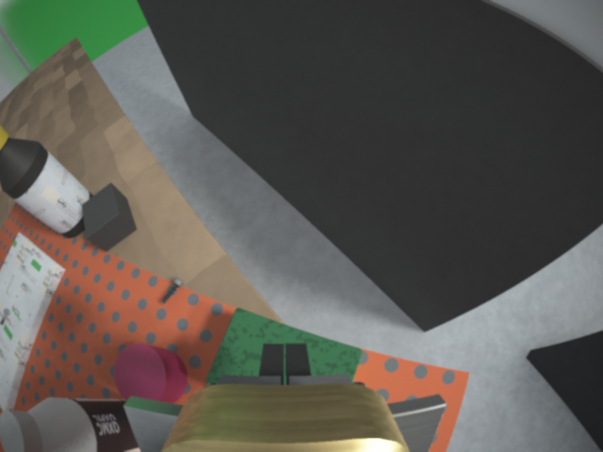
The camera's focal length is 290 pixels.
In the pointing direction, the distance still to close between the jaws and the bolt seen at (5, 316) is 103 millimeters.
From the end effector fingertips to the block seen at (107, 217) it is 217 millimeters.
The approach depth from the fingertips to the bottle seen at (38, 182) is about 102 millimeters.
